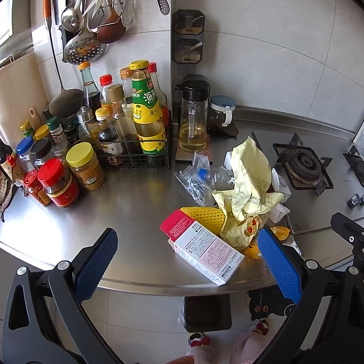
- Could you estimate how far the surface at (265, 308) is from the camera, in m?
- Around 0.792 m.
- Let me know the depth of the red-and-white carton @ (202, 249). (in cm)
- Around 26.3 cm.
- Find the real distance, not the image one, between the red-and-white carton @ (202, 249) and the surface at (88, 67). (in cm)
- Around 47.0 cm.
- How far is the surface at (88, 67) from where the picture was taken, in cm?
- Around 30.8 cm.
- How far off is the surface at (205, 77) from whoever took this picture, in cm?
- Around 51.6 cm.
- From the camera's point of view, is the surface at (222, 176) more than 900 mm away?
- No.
